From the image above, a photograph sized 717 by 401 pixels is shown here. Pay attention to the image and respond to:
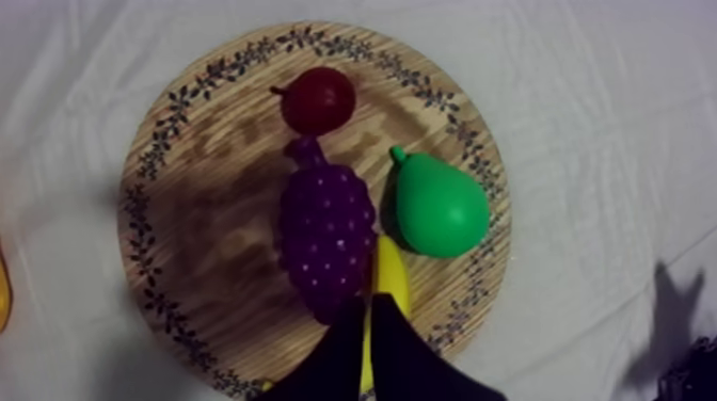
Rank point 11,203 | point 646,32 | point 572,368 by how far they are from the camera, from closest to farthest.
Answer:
point 11,203, point 572,368, point 646,32

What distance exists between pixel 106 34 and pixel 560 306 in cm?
51.4

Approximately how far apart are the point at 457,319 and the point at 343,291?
0.375 ft

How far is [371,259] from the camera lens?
0.318 metres

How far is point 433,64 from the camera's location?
1.166 ft

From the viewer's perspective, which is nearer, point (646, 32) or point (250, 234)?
point (250, 234)

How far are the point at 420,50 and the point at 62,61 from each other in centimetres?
34.9

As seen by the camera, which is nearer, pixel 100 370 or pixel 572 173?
pixel 100 370

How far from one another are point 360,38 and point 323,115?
9.9 centimetres

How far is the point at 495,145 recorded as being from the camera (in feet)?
1.139

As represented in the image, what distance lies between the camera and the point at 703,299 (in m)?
0.398

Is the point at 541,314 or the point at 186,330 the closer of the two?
the point at 186,330

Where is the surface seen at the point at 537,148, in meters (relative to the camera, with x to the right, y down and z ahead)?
(0.173, -0.054, 0.371)

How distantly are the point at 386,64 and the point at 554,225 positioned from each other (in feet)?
0.720

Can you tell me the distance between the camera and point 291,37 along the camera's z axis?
1.122 feet

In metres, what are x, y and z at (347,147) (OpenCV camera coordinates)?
(-0.009, -0.047, 0.340)

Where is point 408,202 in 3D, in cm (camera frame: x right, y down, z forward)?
(3.7, -0.2, 30.5)

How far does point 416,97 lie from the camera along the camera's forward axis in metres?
0.347

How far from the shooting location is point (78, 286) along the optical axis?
299 millimetres

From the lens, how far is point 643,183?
39.1 centimetres

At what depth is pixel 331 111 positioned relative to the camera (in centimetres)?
30.7

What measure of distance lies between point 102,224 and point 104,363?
12.5cm

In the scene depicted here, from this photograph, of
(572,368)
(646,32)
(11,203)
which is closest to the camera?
(11,203)
